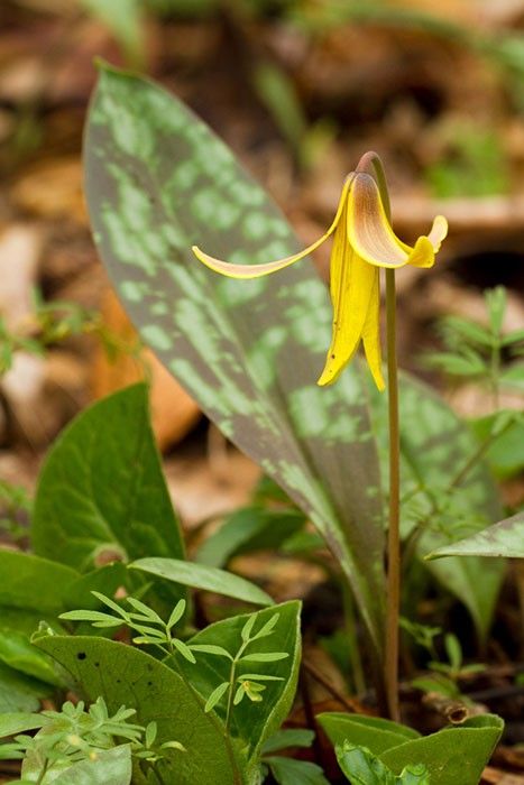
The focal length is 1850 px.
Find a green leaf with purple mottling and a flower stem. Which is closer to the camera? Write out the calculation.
Green leaf with purple mottling: at (233, 319), depth: about 42.9 cm
Flower stem: at (394, 508), depth: about 36.3 cm
Comparison: 36.3 < 42.9
Answer: flower stem
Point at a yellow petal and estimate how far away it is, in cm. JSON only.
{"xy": [347, 304], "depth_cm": 34.2}
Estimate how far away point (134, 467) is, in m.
0.400
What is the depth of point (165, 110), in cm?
44.1
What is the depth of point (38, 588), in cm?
37.3
